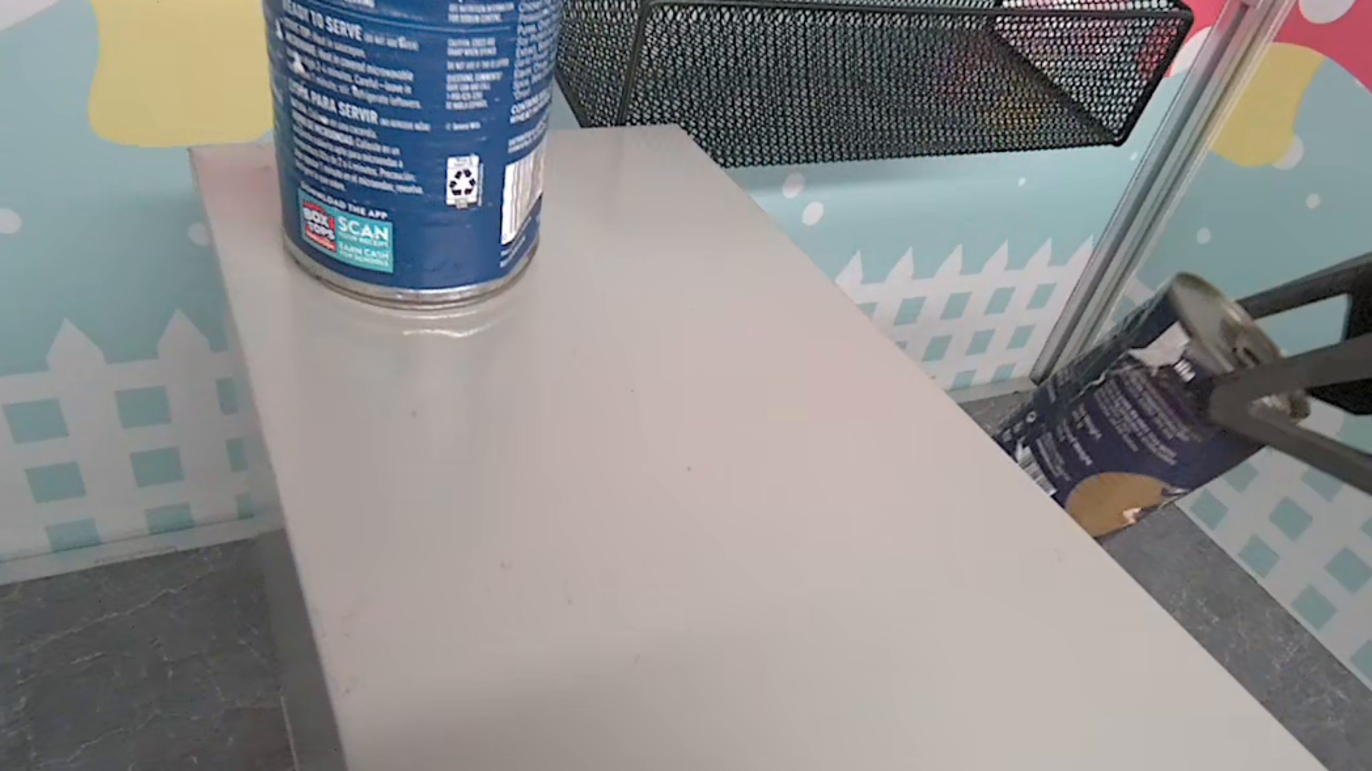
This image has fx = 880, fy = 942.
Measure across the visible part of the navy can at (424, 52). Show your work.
Real size: about 7.7 cm
Edges: (270, 52), (555, 52)
Size in pixels = 555 - 270 = 285 px
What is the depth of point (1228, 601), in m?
0.781
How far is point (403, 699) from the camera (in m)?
0.181
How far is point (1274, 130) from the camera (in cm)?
78.8
